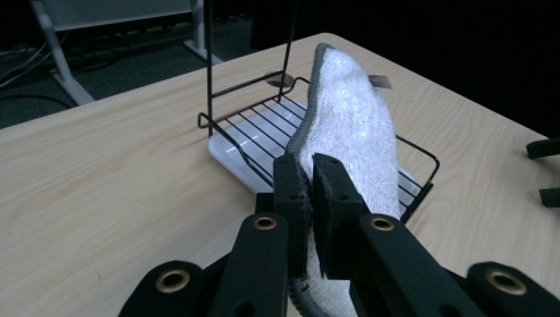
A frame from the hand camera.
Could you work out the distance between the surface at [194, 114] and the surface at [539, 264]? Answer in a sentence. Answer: Taking depth into account, the surface at [194, 114] and the surface at [539, 264] are 39.4 cm apart.
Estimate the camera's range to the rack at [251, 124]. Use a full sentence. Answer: The distance between the camera and the rack at [251, 124] comes out to 31.8 cm.
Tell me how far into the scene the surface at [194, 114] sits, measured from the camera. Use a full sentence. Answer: The distance between the camera and the surface at [194, 114] comes out to 34.9 cm.
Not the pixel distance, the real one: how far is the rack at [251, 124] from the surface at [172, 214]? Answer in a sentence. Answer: The distance from the rack at [251, 124] to the surface at [172, 214] is 12.7 cm.
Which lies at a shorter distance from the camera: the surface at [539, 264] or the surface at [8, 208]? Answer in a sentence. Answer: Of the surface at [539, 264] and the surface at [8, 208], the one in front from the camera's view is the surface at [8, 208].
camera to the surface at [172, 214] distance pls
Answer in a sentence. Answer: The estimated depth of the surface at [172, 214] from the camera is 24.8 cm.
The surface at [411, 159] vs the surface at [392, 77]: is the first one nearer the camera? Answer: yes
